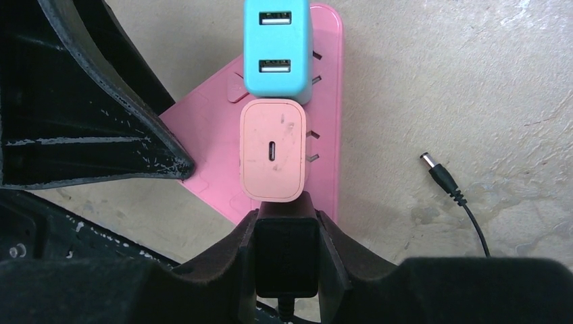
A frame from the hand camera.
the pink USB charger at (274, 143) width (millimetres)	28
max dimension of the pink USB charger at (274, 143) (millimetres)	42
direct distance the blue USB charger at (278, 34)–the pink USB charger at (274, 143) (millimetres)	42
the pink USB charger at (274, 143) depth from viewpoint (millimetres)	120
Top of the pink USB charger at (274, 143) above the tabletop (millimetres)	78
